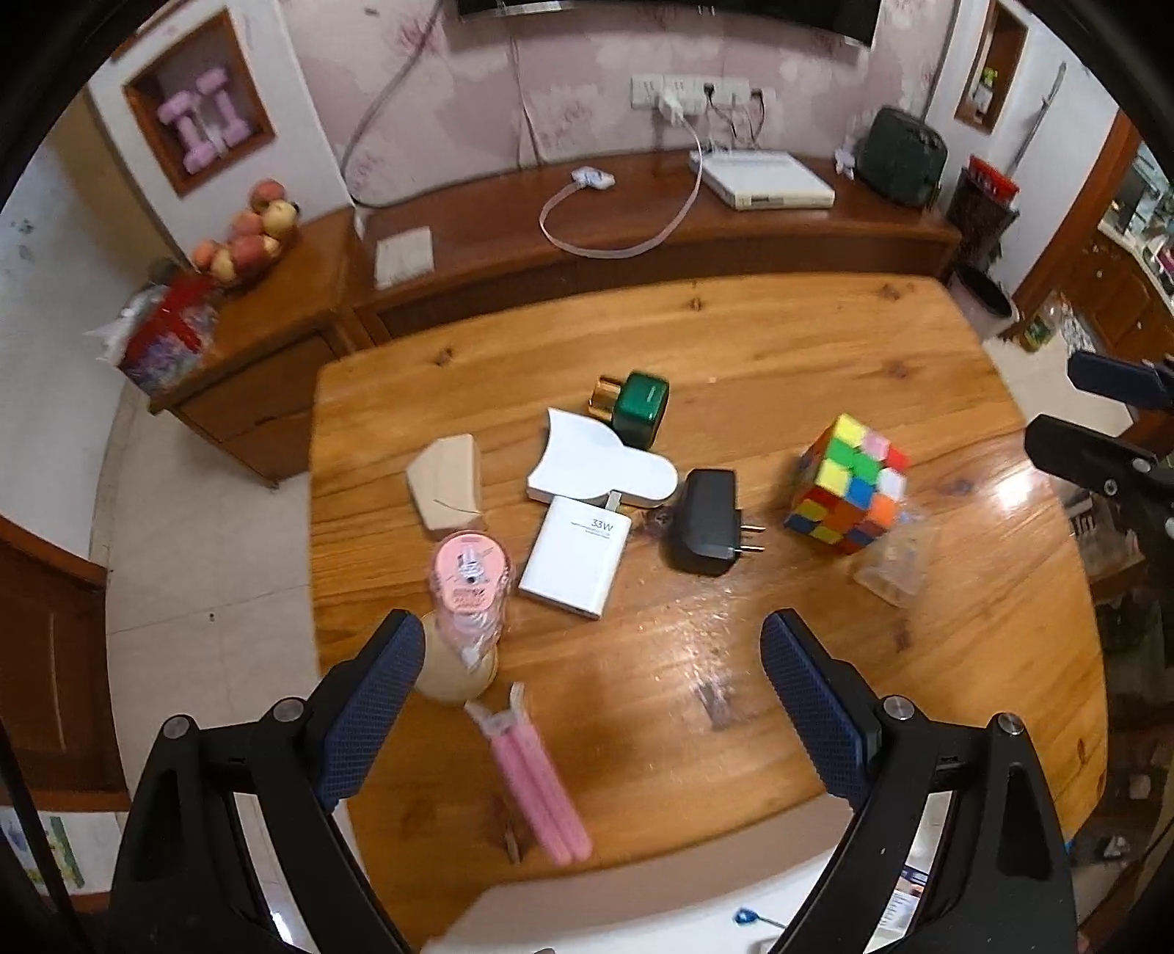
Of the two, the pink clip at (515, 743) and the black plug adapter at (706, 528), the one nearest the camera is the pink clip.
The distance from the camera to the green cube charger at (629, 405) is 0.255 metres.
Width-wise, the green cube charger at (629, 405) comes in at 0.044 metres.
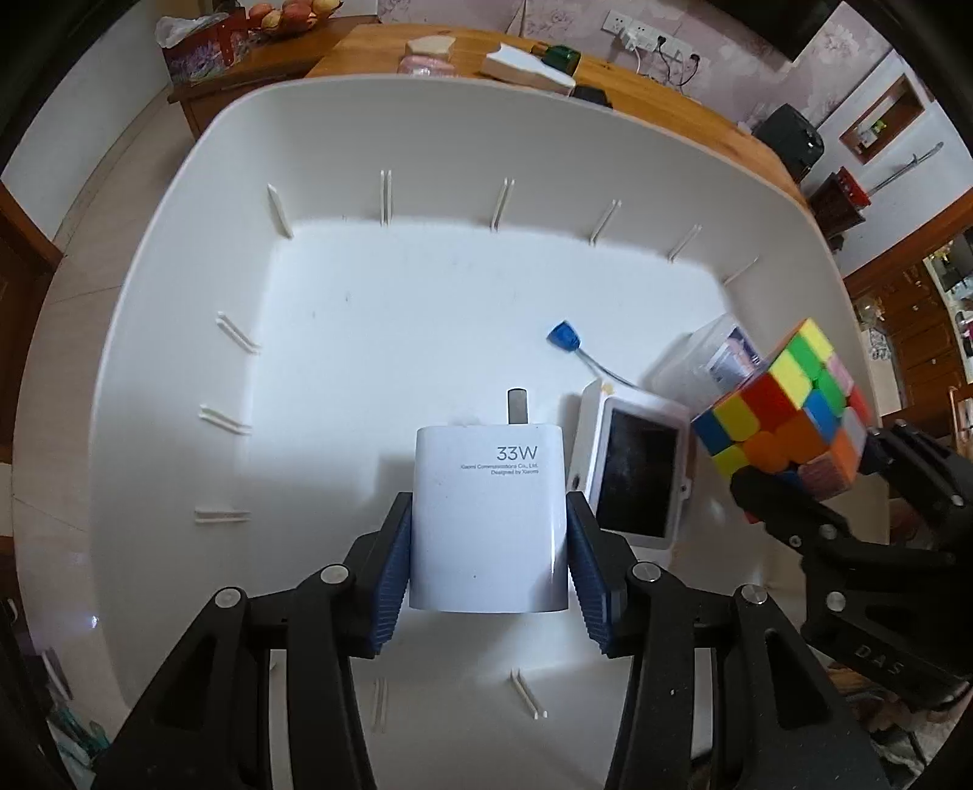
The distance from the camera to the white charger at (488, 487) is 0.102 metres.
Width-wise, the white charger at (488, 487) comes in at 0.043 metres.
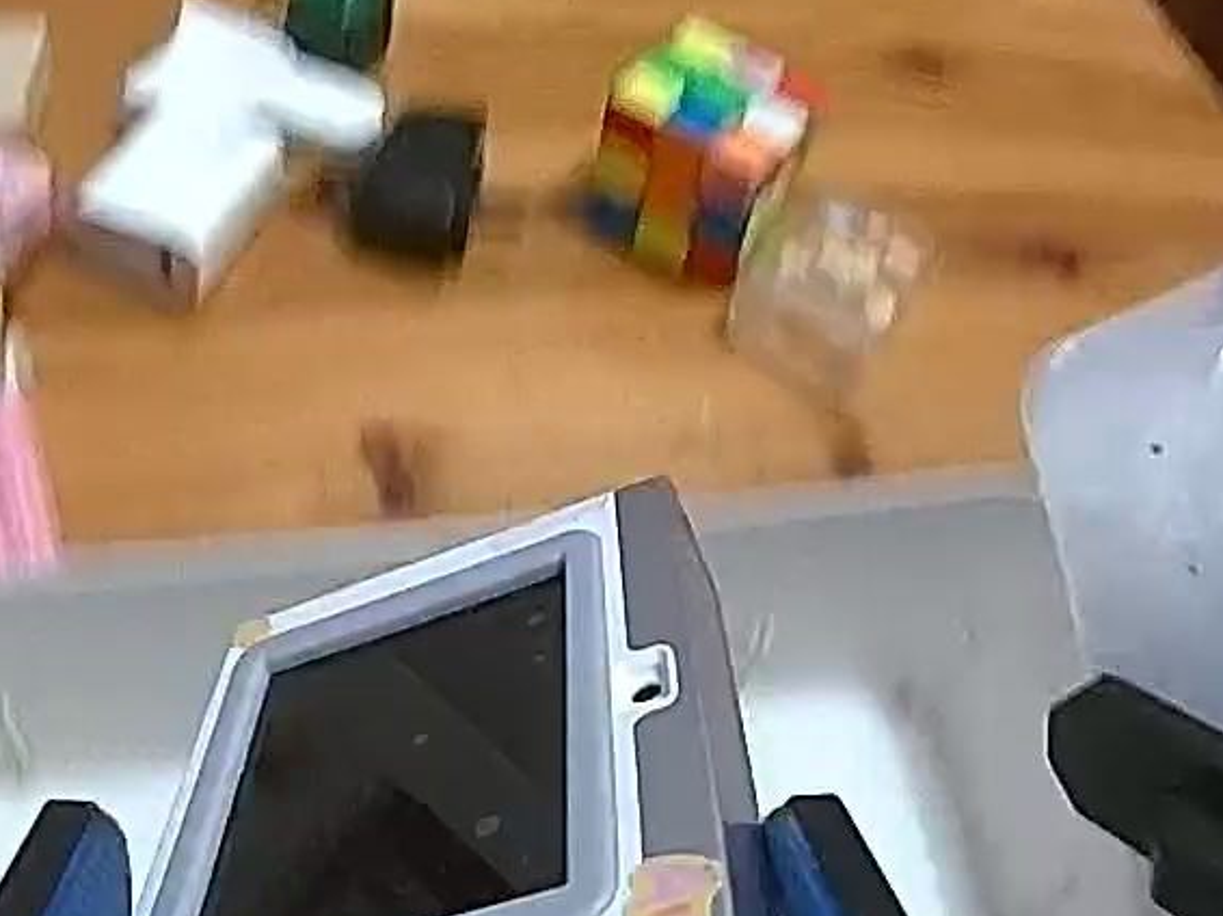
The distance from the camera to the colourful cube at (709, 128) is 0.381 metres.
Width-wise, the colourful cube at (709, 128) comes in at 0.058 metres.
